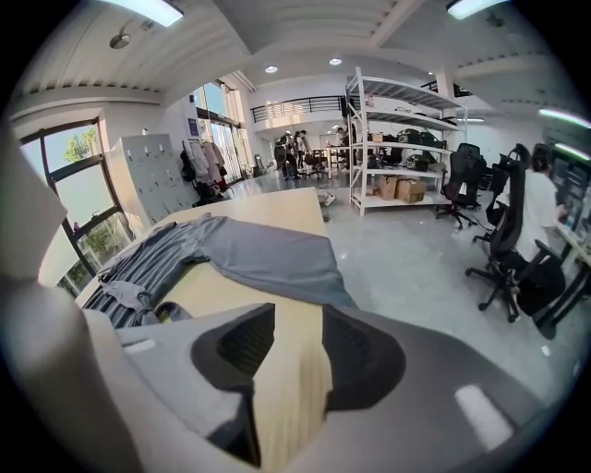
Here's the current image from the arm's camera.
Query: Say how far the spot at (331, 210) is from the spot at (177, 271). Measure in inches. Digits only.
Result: 87.8
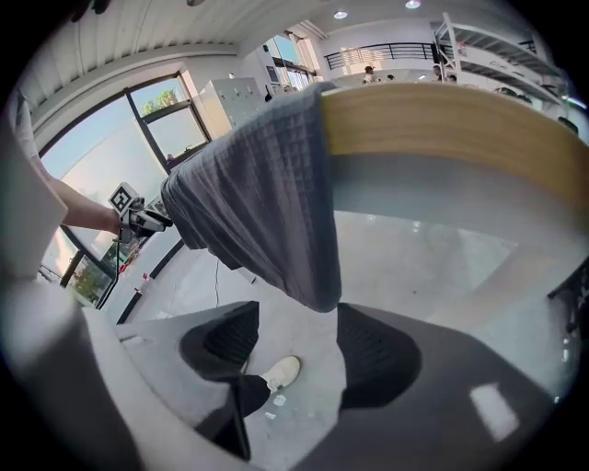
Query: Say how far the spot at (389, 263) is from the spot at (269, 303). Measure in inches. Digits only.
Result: 29.7
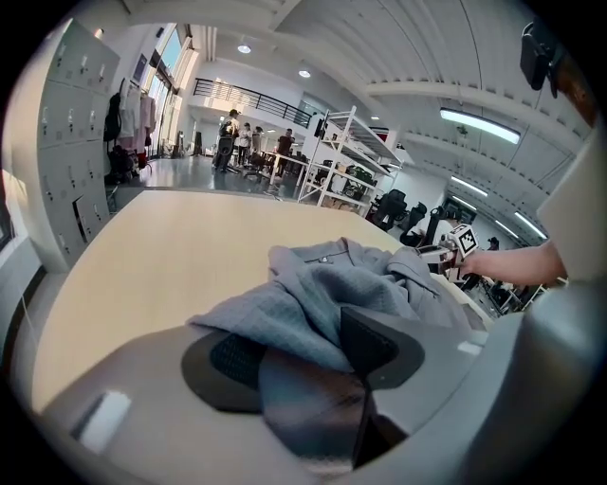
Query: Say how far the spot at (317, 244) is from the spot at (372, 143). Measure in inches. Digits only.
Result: 121.1
